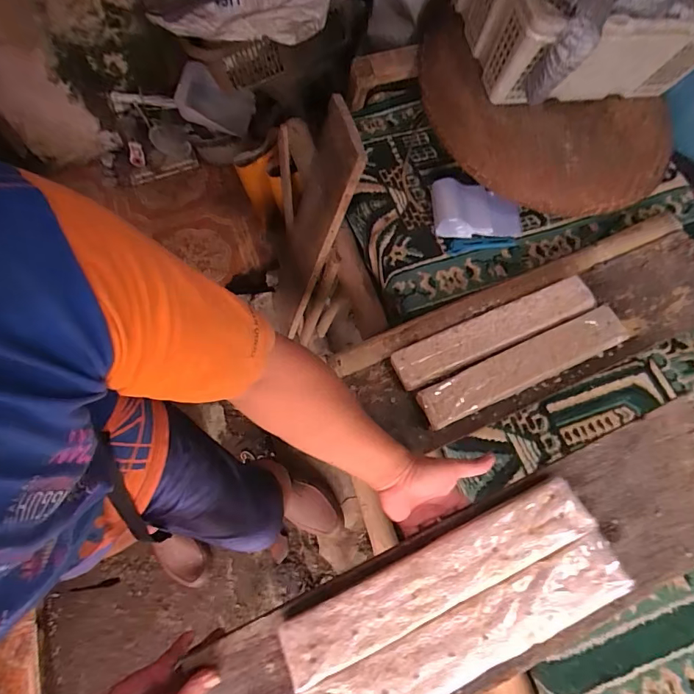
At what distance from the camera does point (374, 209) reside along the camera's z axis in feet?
3.004

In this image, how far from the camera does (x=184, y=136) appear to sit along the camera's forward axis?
1544 millimetres

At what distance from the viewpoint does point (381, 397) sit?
74.9cm

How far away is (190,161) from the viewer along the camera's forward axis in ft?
5.657

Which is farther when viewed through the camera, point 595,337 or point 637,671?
point 595,337

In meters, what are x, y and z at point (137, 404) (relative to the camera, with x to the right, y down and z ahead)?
(-0.263, 0.072, 0.550)

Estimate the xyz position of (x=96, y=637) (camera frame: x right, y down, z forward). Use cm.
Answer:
(-64.0, 74.2, 114.1)

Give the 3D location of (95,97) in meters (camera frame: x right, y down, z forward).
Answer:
(-0.860, -0.857, 1.478)

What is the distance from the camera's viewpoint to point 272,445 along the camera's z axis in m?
1.300

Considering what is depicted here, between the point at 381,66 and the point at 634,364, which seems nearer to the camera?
the point at 634,364

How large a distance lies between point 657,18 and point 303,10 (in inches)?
31.64

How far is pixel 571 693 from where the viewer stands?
23.10 inches

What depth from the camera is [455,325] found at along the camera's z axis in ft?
2.486

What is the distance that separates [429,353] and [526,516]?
0.299 metres

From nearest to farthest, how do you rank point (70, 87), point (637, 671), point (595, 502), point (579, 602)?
point (579, 602) → point (595, 502) → point (637, 671) → point (70, 87)

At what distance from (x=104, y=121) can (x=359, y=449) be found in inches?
64.86

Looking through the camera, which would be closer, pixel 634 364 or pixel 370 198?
pixel 634 364

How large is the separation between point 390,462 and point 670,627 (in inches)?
19.67

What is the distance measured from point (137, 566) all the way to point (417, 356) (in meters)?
1.014

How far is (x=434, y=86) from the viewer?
2.807 feet

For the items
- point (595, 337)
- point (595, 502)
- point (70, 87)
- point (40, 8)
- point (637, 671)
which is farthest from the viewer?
point (70, 87)

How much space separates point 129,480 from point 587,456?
58.1cm

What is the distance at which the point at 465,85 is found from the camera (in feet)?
2.638
